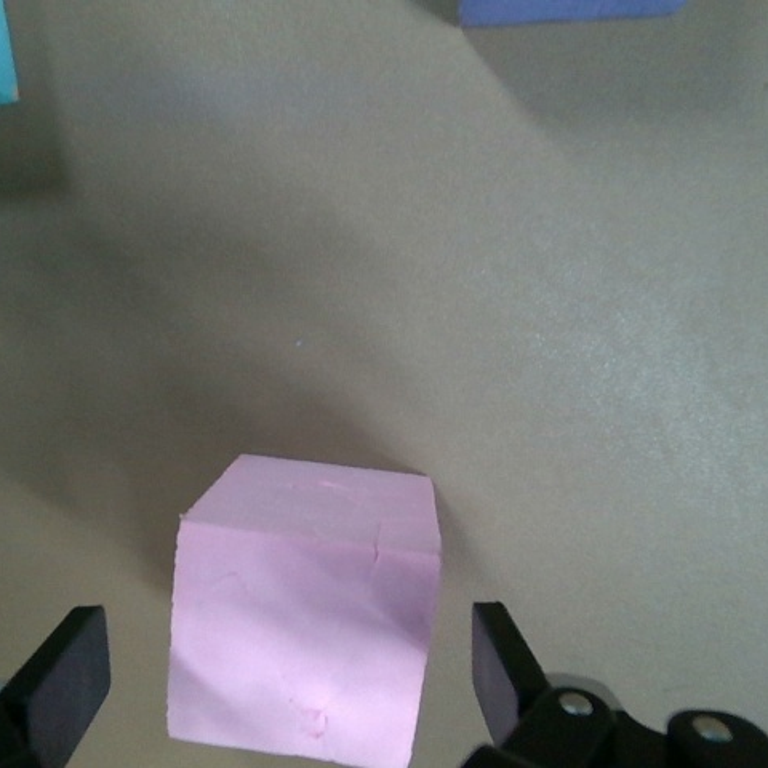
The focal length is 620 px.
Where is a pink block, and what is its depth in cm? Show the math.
Location: (308, 564)
Opposite edges: (173, 596), (430, 626)
Span in the image = sqrt((430 - 173)^2 + (626 - 596)^2) = 259 px
Real span ≈ 6.2 cm
Depth = focal length * real span / span in the image = 620 * 6.2 / 259 = 14.8 cm
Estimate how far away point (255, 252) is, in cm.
19.3
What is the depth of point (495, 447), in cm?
19.7
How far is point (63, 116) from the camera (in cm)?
19.0
